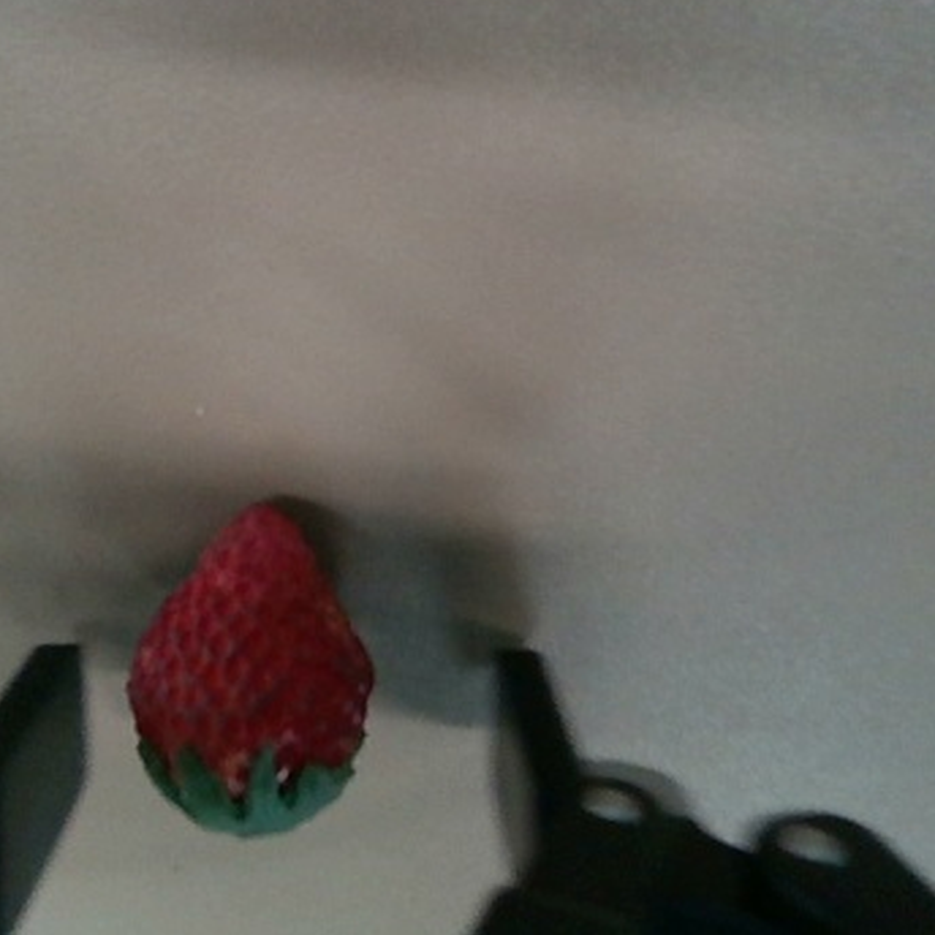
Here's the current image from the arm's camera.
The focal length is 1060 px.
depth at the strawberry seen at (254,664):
0.126 metres
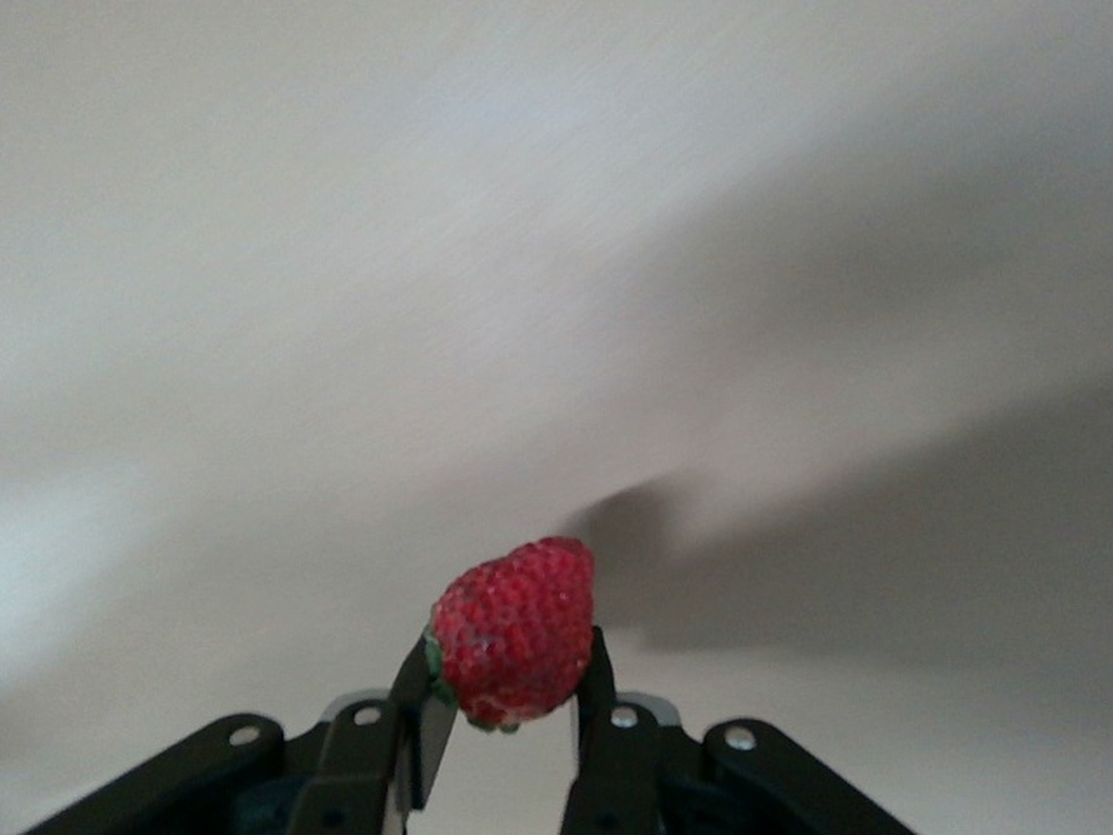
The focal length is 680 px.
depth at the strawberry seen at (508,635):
0.130 metres
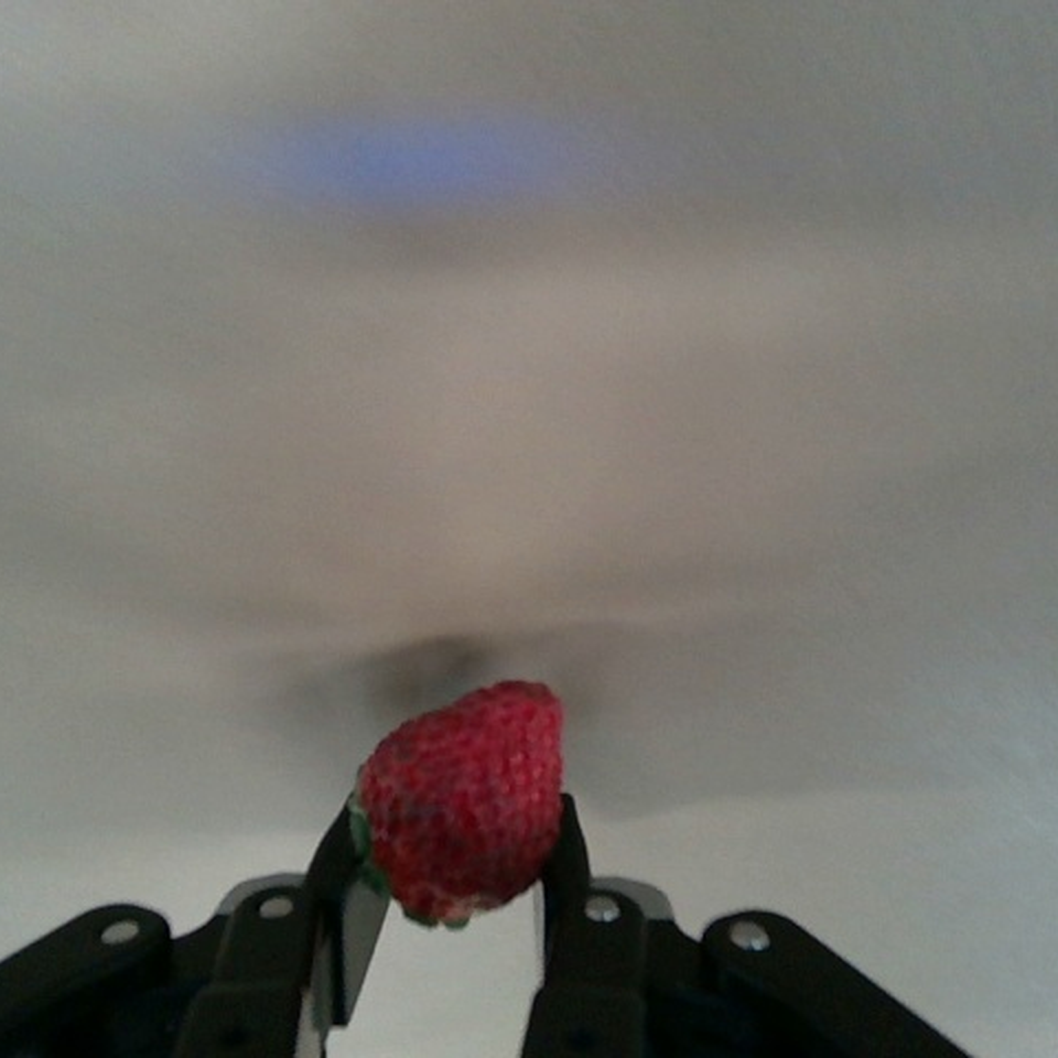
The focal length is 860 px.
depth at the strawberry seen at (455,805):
0.129 metres
